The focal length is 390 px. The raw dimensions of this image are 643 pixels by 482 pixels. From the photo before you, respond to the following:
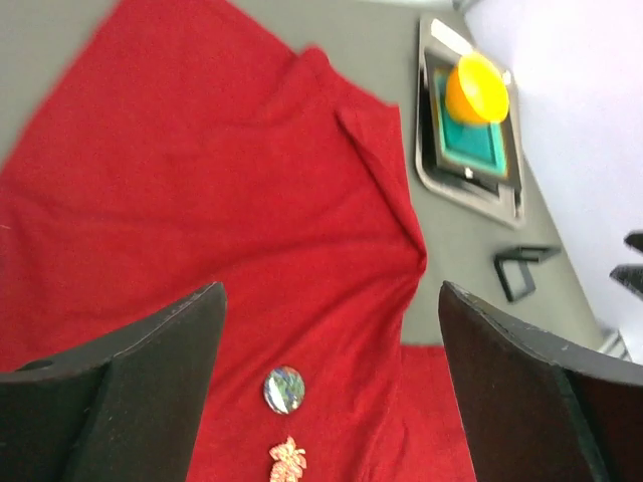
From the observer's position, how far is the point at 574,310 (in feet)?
2.331

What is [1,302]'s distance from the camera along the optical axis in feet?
0.957

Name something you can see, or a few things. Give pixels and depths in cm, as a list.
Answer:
- teal dish (472,149): 65.1 cm

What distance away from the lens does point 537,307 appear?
0.652 m

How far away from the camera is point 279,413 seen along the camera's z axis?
0.385m

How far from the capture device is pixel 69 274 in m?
0.324

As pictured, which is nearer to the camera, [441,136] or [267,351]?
[267,351]

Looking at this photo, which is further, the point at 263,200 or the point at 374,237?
the point at 374,237

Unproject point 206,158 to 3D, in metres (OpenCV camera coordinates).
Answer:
(-0.128, -0.089, 0.416)

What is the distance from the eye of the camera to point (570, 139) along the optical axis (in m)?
0.719

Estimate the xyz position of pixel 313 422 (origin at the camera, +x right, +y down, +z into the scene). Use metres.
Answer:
(-0.013, 0.186, 0.401)

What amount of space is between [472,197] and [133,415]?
622 mm

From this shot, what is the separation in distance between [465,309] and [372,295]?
0.360 metres

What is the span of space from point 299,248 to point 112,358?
36.9 centimetres

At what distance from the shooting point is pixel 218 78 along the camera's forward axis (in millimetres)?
451

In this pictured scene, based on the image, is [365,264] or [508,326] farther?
[365,264]

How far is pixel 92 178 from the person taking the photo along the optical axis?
35.5 centimetres

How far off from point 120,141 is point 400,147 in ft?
1.200
